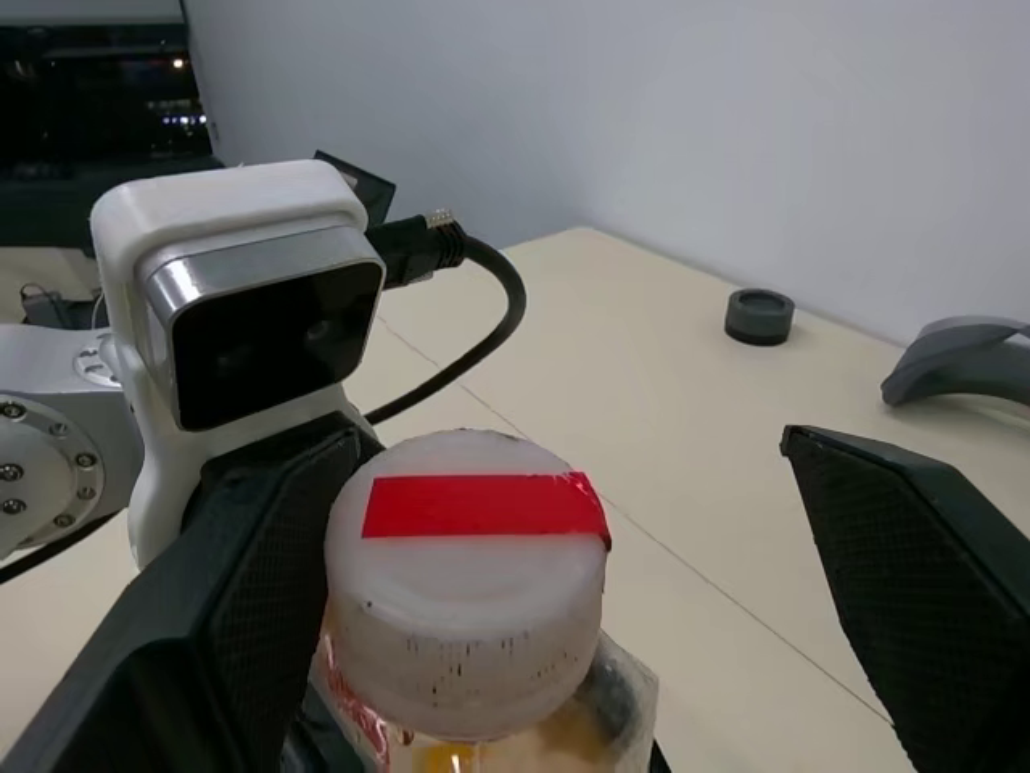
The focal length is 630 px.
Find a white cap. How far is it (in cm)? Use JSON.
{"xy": [467, 635], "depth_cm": 7.6}
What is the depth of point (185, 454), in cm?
13.3
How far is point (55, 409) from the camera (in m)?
0.166
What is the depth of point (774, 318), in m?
0.540
